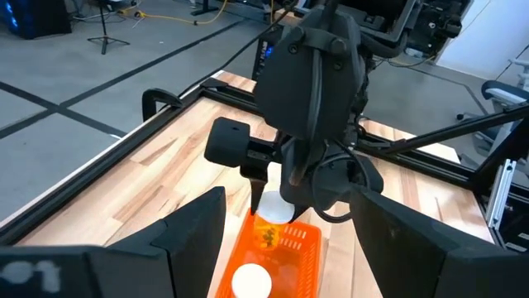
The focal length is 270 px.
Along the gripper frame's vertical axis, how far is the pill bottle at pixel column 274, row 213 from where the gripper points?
down 4.5 inches
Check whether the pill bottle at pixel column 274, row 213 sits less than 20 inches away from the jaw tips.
yes
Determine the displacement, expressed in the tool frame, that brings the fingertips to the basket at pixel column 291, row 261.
right 1.1 inches; down 9.4 inches; forward 8.9 inches
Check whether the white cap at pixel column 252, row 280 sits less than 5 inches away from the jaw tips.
no
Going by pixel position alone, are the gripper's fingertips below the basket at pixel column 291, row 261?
no
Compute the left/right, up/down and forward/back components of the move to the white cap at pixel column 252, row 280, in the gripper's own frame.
left 1.0 inches; down 7.3 inches; forward 5.5 inches
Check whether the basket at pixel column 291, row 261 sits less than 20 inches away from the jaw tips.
yes
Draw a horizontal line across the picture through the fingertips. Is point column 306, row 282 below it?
yes
